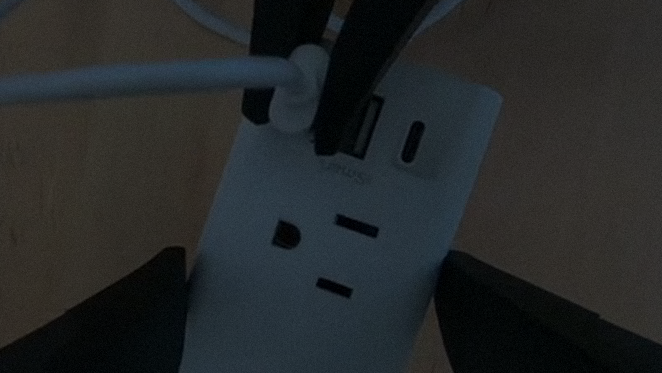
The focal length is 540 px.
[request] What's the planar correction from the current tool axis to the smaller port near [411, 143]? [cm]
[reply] 1.9 to the right; 2.9 up
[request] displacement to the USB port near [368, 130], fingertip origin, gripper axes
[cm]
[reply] 1.1 to the right; 3.1 up; 0.4 forward
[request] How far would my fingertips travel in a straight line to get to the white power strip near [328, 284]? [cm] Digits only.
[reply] 0.7
